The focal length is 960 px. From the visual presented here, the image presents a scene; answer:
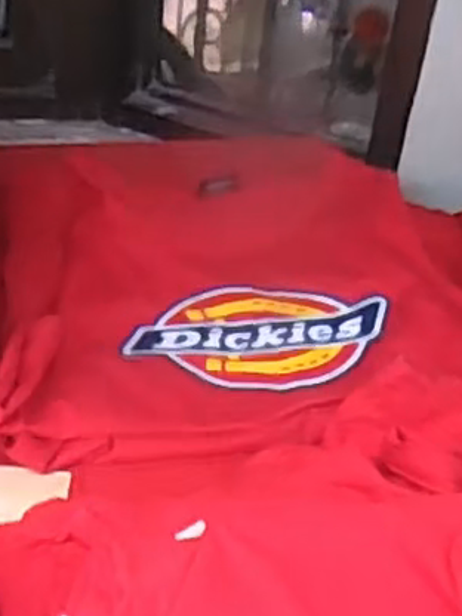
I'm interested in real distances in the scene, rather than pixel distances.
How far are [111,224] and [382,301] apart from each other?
0.253 m

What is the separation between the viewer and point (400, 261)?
0.899 metres

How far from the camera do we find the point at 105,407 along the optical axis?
0.727m

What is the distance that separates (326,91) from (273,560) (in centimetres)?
101.8

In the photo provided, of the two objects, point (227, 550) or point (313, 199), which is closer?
point (227, 550)

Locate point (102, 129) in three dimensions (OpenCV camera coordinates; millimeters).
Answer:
(-175, -238, 1380)

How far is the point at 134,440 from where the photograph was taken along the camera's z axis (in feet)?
2.323

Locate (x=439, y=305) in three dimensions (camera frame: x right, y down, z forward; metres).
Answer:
(0.178, 0.000, 0.836)

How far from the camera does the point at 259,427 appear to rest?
0.744m

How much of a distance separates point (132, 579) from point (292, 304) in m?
0.416

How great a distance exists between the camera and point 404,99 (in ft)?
3.708

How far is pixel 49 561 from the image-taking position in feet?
1.869

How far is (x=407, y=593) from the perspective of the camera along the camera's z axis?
1.601 ft

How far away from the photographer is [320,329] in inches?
33.25

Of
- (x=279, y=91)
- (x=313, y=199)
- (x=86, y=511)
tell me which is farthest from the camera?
(x=279, y=91)

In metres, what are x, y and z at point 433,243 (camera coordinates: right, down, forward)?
(0.191, -0.058, 0.935)

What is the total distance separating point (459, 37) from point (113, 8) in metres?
0.455

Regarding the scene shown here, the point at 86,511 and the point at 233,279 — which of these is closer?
the point at 86,511

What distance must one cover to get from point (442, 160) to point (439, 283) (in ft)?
0.965

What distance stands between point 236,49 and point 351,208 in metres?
0.622

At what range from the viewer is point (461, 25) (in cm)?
105.9

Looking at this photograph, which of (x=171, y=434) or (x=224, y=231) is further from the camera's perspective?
(x=224, y=231)

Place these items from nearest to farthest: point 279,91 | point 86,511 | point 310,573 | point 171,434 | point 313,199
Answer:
point 310,573
point 86,511
point 171,434
point 313,199
point 279,91
